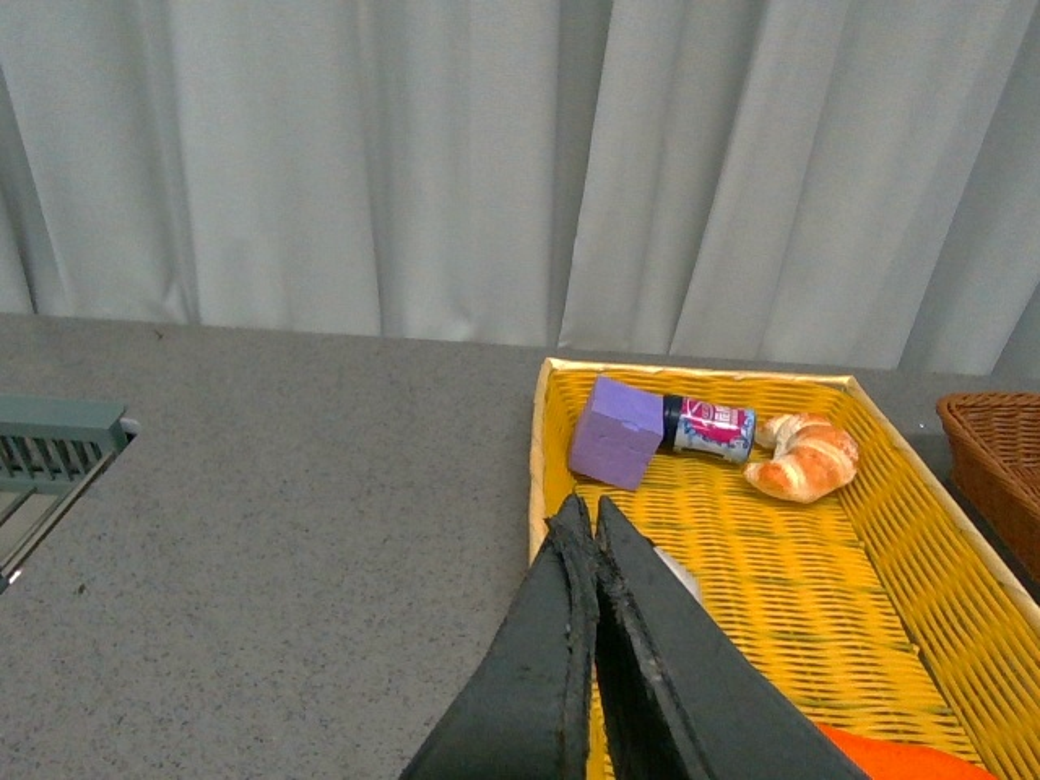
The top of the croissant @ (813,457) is 60 mm above the table.
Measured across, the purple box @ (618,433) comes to 63 mm.
